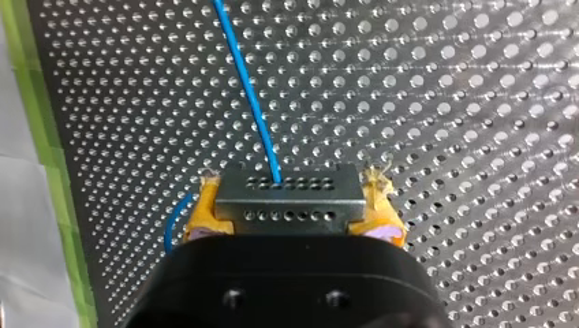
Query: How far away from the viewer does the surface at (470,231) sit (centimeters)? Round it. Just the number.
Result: 34
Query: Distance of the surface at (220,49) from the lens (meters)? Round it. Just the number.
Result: 0.38
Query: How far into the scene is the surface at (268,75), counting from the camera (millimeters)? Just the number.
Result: 370
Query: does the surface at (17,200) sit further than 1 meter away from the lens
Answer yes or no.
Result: No.
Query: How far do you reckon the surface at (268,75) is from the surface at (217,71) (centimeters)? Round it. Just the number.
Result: 5
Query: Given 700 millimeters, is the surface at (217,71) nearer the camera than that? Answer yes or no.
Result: Yes.
